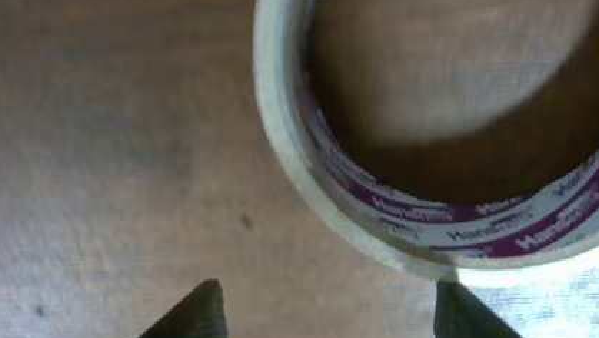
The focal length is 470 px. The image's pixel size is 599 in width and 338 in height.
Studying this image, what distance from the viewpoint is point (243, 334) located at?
0.136 metres

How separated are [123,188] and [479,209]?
0.090 meters

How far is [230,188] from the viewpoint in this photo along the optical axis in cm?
12.0

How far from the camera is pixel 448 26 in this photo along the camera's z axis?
9.8 cm

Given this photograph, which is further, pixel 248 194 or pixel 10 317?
pixel 10 317

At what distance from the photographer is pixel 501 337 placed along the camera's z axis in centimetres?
6.8

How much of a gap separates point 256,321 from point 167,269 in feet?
0.093

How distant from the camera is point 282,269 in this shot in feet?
0.417

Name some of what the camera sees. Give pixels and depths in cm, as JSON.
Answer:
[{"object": "whitish tape roll", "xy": [295, 149], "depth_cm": 8.8}]

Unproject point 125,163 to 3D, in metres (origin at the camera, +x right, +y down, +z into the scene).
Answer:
(-0.044, -0.001, 0.121)

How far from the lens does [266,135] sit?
0.373 ft

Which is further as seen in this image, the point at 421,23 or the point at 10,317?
the point at 10,317

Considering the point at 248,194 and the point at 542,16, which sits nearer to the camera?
the point at 542,16

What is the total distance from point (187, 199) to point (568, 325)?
0.107m

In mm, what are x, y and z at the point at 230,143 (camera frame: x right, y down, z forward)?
(-17, -6, 115)

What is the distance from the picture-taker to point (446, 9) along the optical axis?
0.318 feet

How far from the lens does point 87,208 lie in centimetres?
12.7
